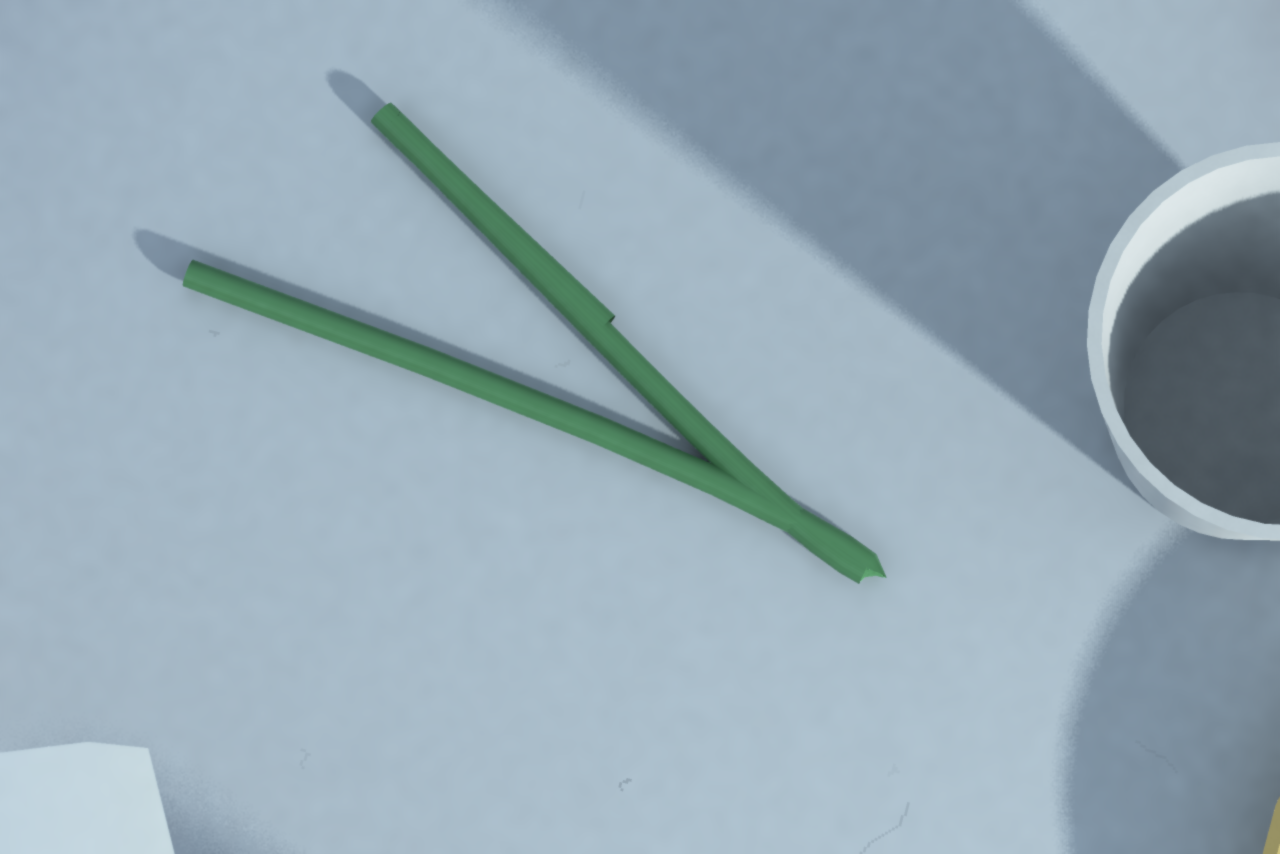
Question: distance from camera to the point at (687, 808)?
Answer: Roughly 113.9 cm.

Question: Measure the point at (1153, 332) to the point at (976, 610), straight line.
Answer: Roughly 7.3 cm.

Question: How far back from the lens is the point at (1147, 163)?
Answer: Roughly 116.2 cm.

